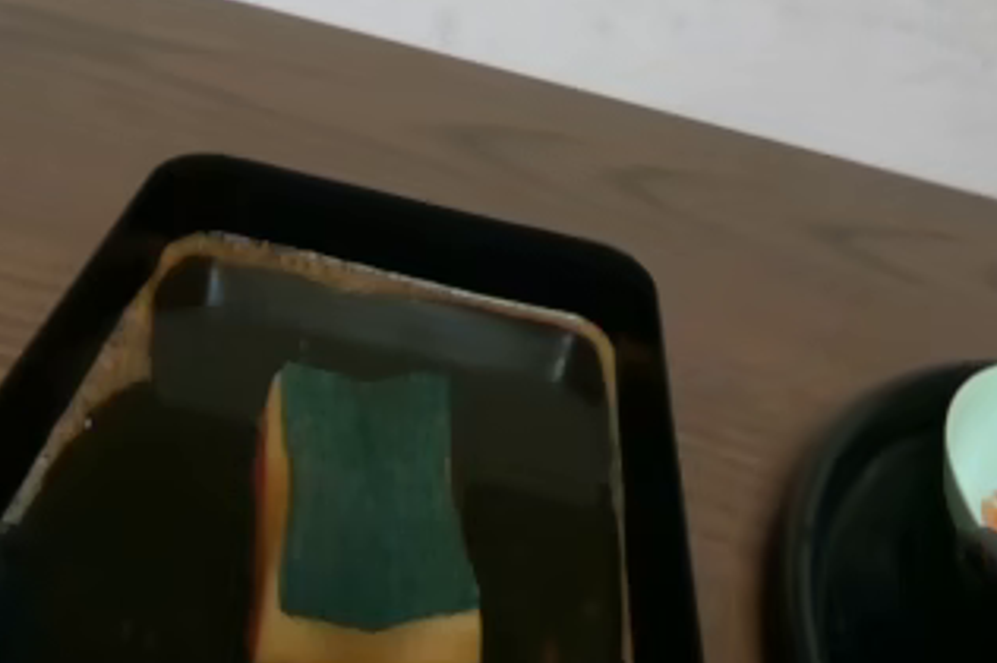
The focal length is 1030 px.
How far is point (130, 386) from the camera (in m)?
0.320
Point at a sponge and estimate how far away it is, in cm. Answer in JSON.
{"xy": [367, 607], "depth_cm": 25.0}
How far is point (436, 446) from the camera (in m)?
0.301
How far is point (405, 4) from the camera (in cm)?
59.6
